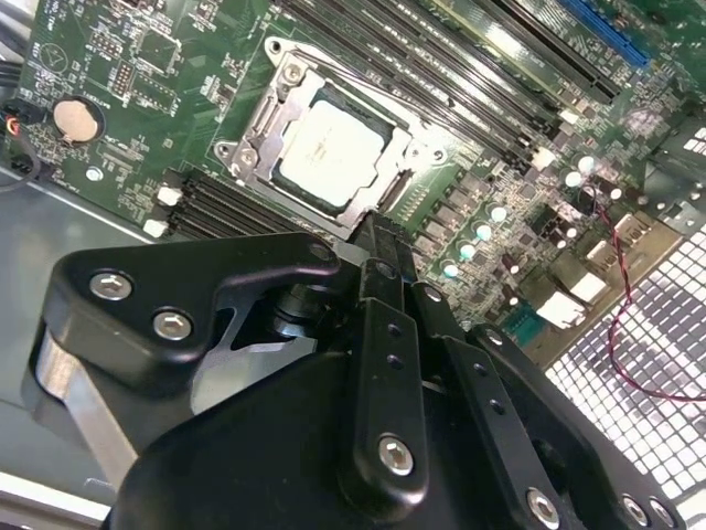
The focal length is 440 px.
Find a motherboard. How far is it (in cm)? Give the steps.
Pixel: (481, 122)
Edges: (50, 171), (688, 171)
Span in pixels = 688 − 50 = 638 px
True span ≈ 32.4 cm
Distance from the camera = focal length × true span ÷ span in pixels = 440 × 32.4 ÷ 638 = 22.3 cm
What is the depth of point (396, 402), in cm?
7.5
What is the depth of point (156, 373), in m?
0.07
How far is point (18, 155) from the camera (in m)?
0.22
